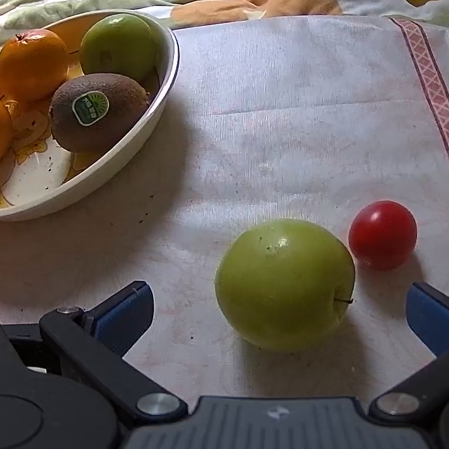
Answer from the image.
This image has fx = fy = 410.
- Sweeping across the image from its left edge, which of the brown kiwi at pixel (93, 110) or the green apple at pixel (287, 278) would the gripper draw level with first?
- The brown kiwi
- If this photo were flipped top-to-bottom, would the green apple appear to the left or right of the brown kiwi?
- Right
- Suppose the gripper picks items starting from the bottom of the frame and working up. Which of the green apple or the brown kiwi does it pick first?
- The green apple
